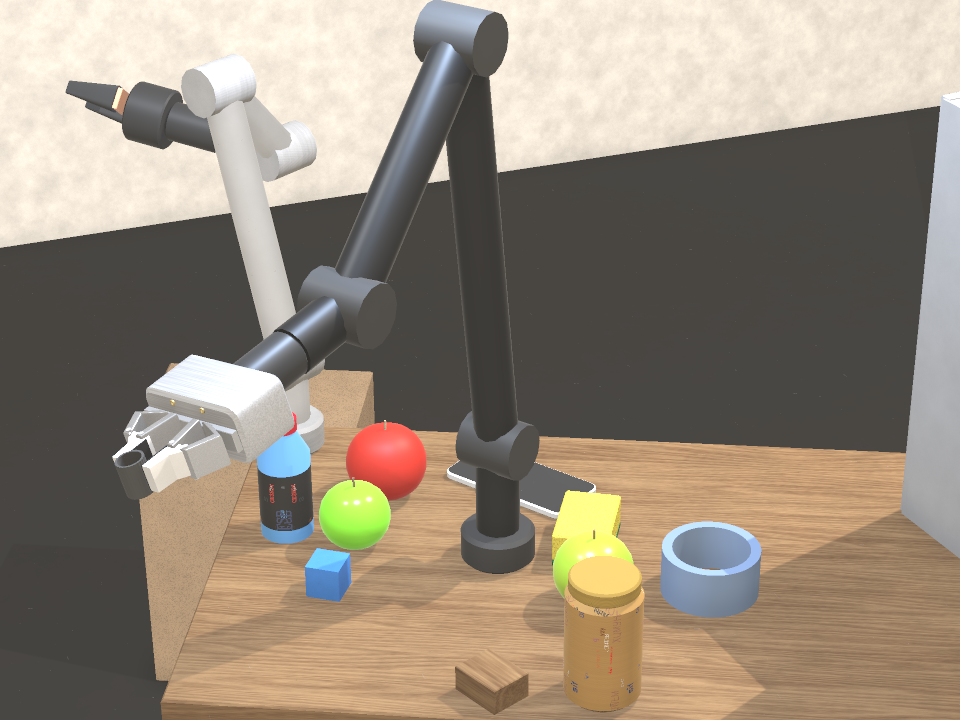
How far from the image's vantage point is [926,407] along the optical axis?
7.138ft

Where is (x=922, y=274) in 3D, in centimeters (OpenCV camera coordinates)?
(99.3, -19.2, 491.4)

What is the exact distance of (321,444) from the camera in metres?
2.38

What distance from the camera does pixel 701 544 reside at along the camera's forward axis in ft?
7.08

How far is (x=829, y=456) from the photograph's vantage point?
7.740ft

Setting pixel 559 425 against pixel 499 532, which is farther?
pixel 559 425

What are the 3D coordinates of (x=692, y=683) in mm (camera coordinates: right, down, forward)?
(194, 296, 2003)

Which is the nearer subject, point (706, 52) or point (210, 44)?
point (210, 44)

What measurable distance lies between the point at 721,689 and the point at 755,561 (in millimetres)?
152

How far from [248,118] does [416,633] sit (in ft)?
1.90

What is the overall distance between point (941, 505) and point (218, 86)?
84.1 cm

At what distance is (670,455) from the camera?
2.36m

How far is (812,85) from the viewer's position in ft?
18.52

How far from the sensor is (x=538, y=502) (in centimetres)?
226.5

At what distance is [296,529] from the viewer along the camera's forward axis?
86.97 inches

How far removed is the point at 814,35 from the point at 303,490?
366.5cm

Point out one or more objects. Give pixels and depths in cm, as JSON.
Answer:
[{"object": "jar", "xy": [603, 633], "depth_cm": 191.8}]

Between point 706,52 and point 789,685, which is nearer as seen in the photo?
point 789,685
